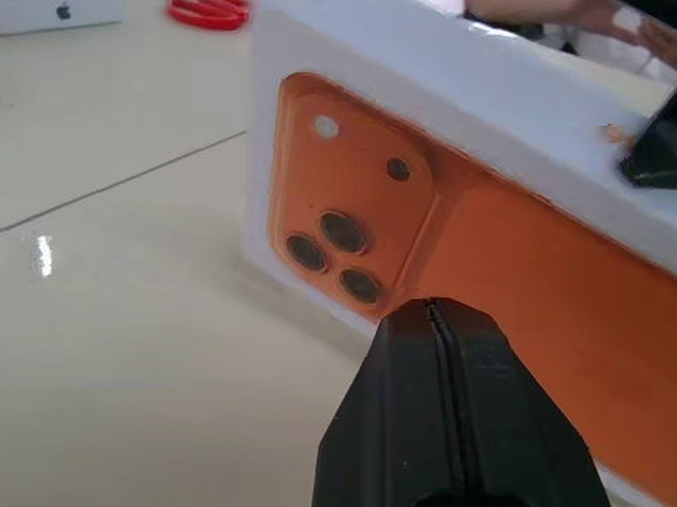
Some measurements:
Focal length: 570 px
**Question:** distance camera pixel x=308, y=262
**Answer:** That's 7.8 in.

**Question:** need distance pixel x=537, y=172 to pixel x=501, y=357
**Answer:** 2.5 in

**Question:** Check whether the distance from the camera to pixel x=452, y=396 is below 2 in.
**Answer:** No.

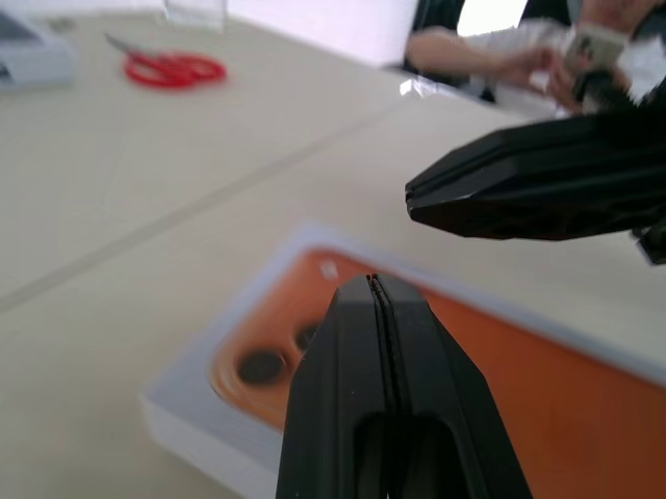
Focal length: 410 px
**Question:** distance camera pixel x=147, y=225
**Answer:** That's 8.6 in.

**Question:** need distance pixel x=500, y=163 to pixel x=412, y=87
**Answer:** 17.7 in

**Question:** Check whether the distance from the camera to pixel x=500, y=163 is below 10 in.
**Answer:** Yes.

